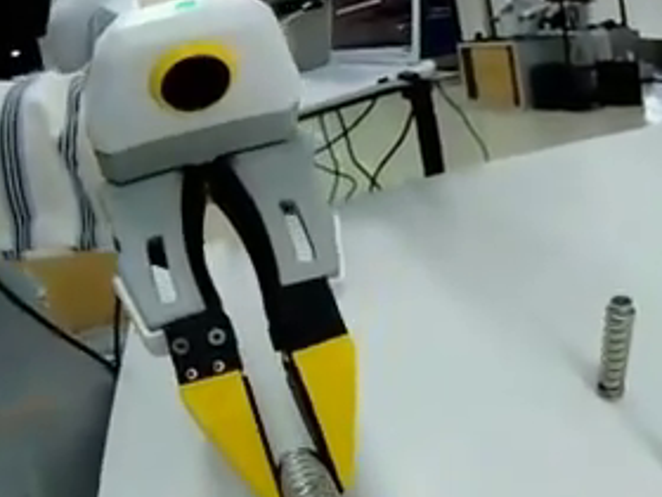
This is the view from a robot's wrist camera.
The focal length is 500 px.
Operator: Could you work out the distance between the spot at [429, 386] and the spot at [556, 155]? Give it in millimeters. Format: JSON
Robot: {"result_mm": 501}
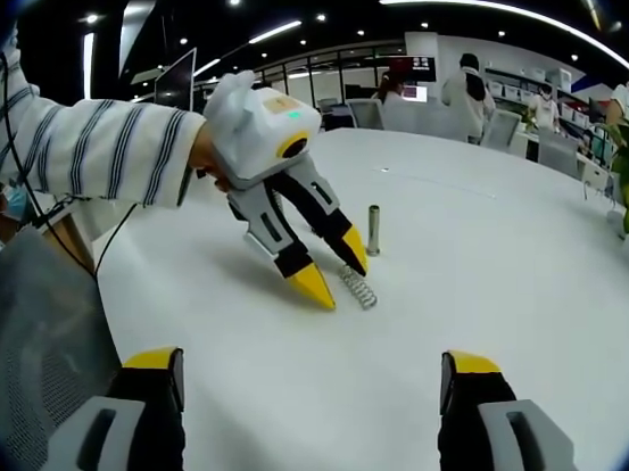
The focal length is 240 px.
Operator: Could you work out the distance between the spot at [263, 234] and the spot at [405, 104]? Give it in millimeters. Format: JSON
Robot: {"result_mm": 1270}
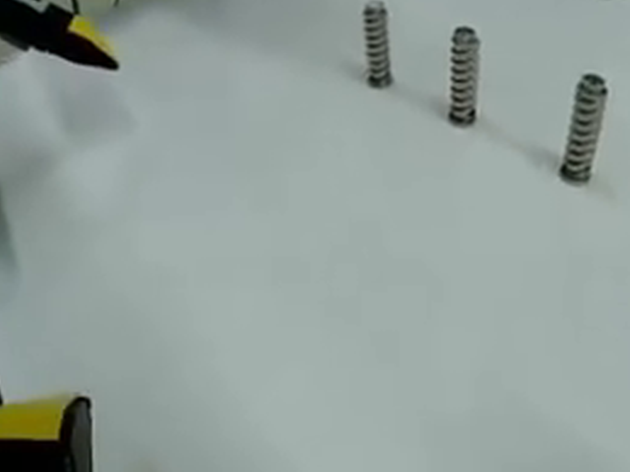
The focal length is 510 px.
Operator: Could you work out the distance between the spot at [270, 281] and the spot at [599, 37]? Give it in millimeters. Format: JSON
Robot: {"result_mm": 329}
